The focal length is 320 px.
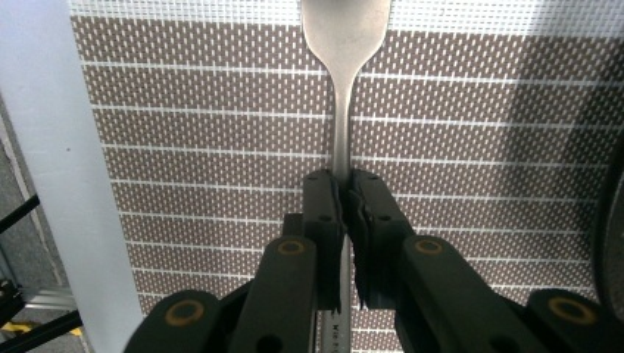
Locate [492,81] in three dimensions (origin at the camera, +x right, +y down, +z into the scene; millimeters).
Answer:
(53, -28, 93)

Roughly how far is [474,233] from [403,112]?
0.173 ft

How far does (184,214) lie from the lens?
11.6cm

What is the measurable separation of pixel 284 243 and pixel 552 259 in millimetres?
107

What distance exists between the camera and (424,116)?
0.320 feet

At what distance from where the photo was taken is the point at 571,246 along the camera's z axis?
11.5 centimetres

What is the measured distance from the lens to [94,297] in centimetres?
13.6

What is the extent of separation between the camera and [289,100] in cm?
9.7

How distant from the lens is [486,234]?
11.4cm

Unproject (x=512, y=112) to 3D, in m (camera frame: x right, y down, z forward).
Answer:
(0.061, -0.019, 0.096)

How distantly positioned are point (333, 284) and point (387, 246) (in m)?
0.01

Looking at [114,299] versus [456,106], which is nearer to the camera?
[456,106]

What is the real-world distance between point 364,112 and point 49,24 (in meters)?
0.09

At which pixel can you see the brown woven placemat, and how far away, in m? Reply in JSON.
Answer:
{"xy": [184, 111], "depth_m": 0.099}

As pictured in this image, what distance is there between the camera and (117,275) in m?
0.13

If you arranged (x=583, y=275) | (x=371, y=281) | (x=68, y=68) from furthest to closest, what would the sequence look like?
(x=583, y=275) > (x=68, y=68) > (x=371, y=281)

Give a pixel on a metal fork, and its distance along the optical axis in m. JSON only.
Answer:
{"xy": [343, 44], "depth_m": 0.088}

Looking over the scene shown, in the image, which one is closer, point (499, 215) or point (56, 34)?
point (56, 34)

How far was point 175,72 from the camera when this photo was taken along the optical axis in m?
0.09
